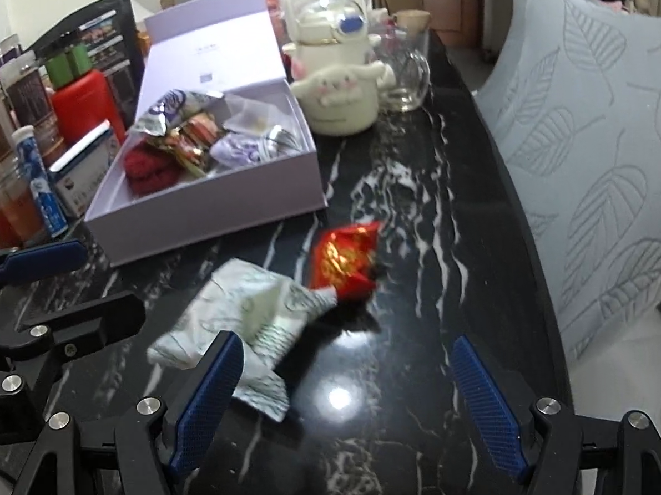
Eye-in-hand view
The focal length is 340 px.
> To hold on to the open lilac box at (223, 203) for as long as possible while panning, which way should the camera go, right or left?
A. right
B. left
B
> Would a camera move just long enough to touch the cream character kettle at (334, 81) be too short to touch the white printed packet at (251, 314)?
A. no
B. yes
A
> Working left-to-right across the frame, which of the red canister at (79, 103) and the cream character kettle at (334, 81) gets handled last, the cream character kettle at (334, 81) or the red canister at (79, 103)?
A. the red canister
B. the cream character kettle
B
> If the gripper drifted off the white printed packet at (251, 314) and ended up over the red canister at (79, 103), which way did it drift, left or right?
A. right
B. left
B
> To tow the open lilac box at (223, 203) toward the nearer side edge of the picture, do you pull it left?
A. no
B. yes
B
